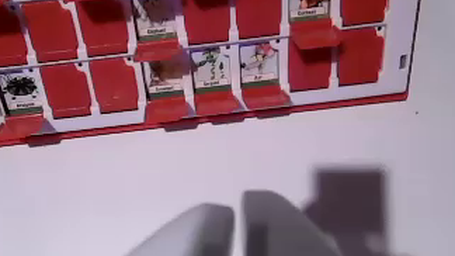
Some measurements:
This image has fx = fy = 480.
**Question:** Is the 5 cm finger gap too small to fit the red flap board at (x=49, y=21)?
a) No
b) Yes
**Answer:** a

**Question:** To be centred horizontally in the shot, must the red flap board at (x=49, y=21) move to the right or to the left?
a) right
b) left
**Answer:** a

